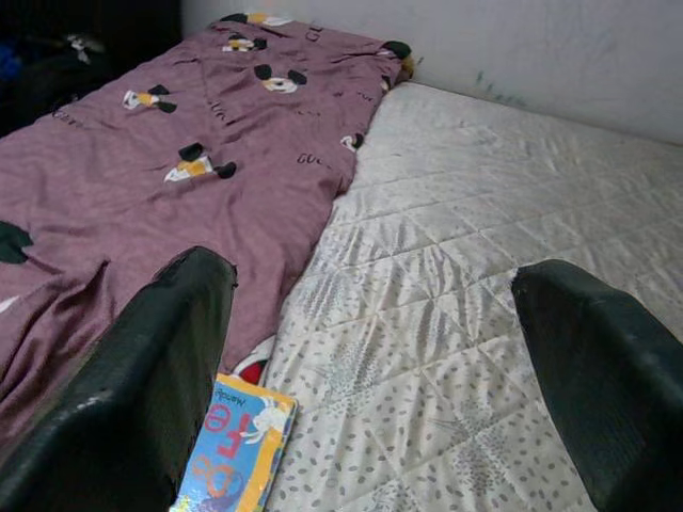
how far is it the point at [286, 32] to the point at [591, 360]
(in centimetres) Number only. 141.9
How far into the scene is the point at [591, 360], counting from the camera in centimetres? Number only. 7.2
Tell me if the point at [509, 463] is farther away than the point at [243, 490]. Yep.
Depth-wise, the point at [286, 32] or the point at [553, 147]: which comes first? point at [553, 147]
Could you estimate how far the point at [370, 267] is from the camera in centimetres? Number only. 66.4
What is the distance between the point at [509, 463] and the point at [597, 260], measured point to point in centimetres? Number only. 46.2
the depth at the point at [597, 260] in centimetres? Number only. 76.7
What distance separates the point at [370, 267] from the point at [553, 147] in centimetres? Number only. 74.4
